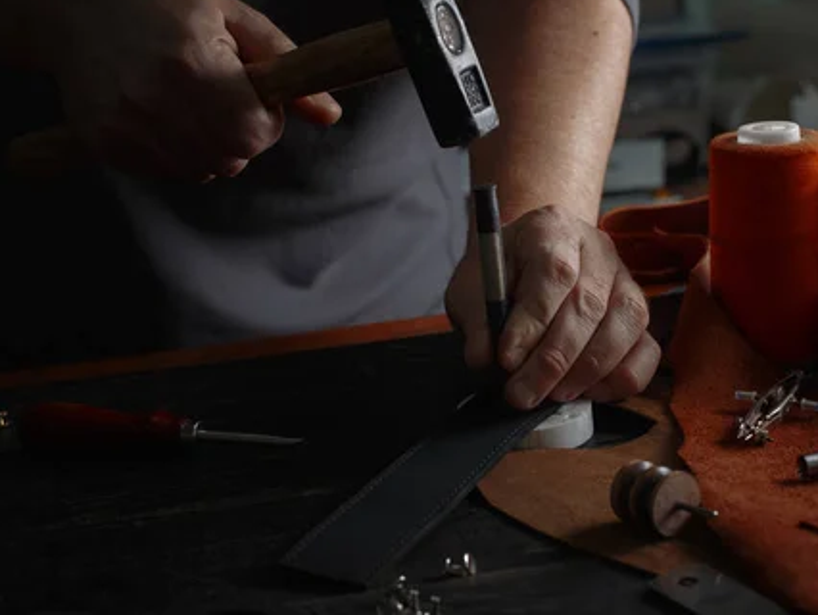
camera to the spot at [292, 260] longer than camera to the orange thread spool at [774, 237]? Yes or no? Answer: yes
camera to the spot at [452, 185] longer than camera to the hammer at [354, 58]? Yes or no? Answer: yes
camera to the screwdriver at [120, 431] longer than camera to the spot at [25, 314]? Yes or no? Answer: no
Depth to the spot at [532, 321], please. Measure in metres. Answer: 1.216 metres
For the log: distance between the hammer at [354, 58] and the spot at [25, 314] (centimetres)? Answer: 37.5 centimetres
